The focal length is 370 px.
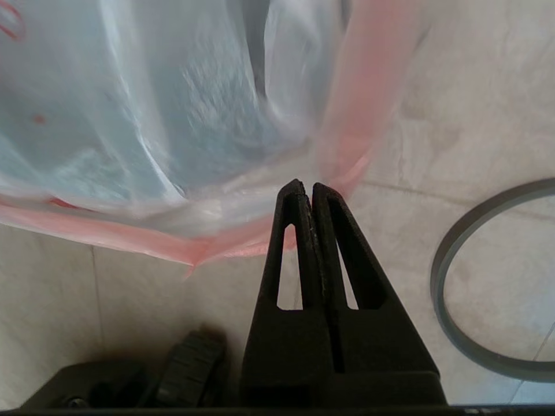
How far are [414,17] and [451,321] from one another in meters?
0.346

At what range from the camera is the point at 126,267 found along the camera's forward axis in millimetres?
547

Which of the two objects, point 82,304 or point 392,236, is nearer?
point 392,236

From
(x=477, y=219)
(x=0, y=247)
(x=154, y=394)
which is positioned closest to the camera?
(x=477, y=219)

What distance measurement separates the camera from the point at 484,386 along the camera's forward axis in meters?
0.484

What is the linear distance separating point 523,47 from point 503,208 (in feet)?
0.507

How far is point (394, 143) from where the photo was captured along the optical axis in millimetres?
385

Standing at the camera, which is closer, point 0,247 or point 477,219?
point 477,219

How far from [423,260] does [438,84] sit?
0.197 m

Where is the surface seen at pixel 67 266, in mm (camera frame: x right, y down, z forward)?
(-323, 90, 573)

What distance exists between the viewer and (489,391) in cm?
48.5

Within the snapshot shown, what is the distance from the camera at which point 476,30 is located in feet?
1.081

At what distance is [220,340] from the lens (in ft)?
1.835

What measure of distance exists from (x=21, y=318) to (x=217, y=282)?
38.8cm

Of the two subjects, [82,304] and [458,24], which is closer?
[458,24]

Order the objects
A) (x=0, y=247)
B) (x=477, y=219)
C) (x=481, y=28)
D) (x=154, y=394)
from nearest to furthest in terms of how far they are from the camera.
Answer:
(x=481, y=28)
(x=477, y=219)
(x=154, y=394)
(x=0, y=247)

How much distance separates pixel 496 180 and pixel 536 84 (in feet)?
0.313

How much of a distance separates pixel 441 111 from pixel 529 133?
86mm

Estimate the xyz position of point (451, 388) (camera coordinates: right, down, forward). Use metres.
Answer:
(0.238, 0.247, 0.502)

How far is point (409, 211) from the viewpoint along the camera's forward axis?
16.24 inches

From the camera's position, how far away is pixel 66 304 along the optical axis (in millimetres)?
605

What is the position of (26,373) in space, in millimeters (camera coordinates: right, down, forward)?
(-473, 313, 700)

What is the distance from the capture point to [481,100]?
13.81 inches
